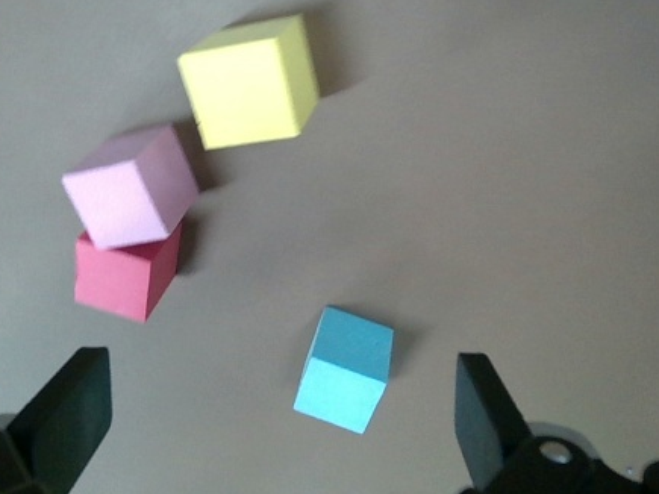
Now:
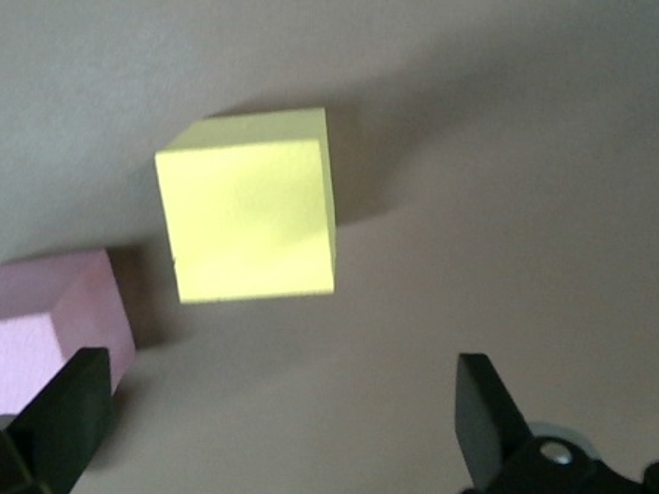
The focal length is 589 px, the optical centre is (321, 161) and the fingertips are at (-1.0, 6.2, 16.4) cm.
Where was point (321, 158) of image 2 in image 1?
[281, 51]
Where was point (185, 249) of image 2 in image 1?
[204, 115]
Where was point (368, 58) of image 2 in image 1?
out of view
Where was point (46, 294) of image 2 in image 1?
[132, 151]
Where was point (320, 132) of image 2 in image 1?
[288, 35]
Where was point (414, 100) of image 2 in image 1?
[365, 5]
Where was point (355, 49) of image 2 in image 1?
out of view
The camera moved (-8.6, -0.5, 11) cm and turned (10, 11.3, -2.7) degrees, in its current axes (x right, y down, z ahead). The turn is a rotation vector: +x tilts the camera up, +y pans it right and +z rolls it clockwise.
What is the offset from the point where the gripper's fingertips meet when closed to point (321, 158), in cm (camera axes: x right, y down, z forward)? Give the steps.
Match in image 1: (281, 51)
Lens distortion: small
Corrected for the turn = (281, 51) rotated by (-10, -11.3, 2.7) degrees = (166, 149)
Disparity in x = 166 − 321 = -155 px
Pixels from centre = 166 − 321 = -155 px
Depth = (focal length × move right − pixels from centre × move ahead) / disparity = (589 × (-8.6) − (-155) × 11) / (-155) = (-5065.4 − (-1705)) / (-155) = -3360.4 / (-155) = 21.7 cm
Right of the camera = (x − centre x) × depth / focal length = (321 − 321) × 21.7 / 589 = 0.0 cm
Down from the camera = (y − centre y) × depth / focal length = (158 − 161) × 21.7 / 589 = -0.1 cm
From the fingertips = (right, down, depth) − fingertips = (0.0, -0.1, 21.7) − (-1.0, 6.2, 16.4) = (1.0, -6.3, 5.3) cm
If I closed now, would that point be between the fingertips? no
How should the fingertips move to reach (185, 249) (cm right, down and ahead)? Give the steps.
Match in image 1: (204, 115)
Lens distortion: small
Corrected for the turn = (204, 115) rotated by (-10, -11.3, 2.7) degrees = (76, 210)
Disparity in x = 76 − 185 = -109 px
Pixels from centre = 76 − 321 = -245 px
Depth = (focal length × move right − pixels from centre × move ahead) / disparity = (589 × (-8.6) − (-245) × 11) / (-109) = (-5065.4 − (-2695)) / (-109) = -2370.4 / (-109) = 21.7 cm
Right of the camera = (x − centre x) × depth / focal length = (185 − 321) × 21.7 / 589 = -5.0 cm
Down from the camera = (y − centre y) × depth / focal length = (249 − 161) × 21.7 / 589 = 3.2 cm
From the fingertips = (right, down, depth) − fingertips = (-5.0, 3.2, 21.7) − (-1.0, 6.2, 16.4) = (-4.0, -3.0, 5.3) cm
If I closed now, would that point be between the fingertips? no
